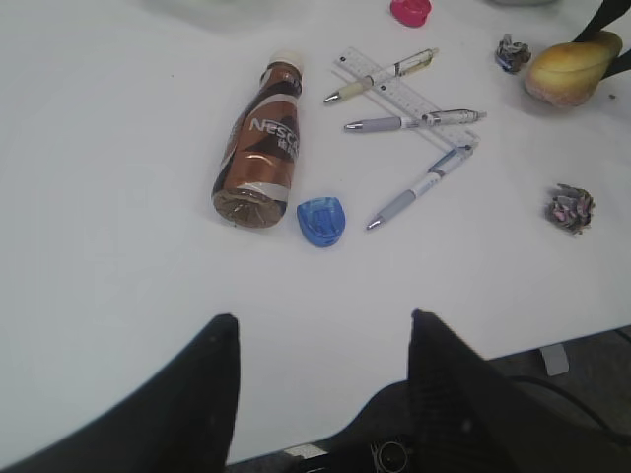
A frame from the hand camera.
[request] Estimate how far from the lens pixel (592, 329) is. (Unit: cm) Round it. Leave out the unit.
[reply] 41
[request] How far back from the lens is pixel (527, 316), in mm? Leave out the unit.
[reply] 408
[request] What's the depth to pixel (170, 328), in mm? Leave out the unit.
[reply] 355
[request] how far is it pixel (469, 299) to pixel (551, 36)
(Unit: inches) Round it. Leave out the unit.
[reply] 14
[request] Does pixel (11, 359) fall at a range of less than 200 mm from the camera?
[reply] Nope
